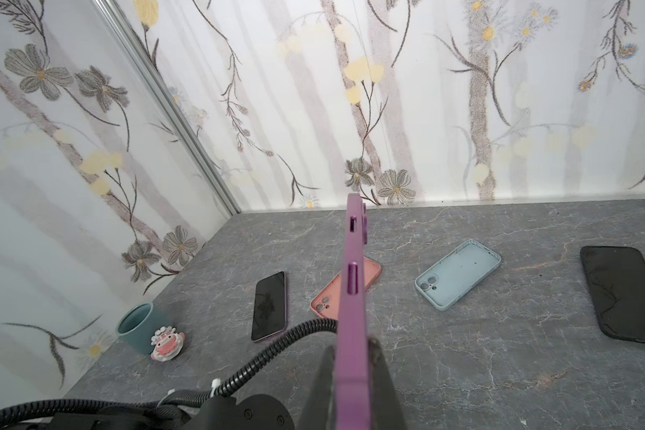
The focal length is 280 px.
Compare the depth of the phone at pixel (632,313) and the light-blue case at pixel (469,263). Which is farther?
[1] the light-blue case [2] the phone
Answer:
[1]
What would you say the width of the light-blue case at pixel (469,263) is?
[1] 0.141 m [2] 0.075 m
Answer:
[2]
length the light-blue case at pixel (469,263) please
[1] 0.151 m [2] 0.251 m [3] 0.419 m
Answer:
[1]
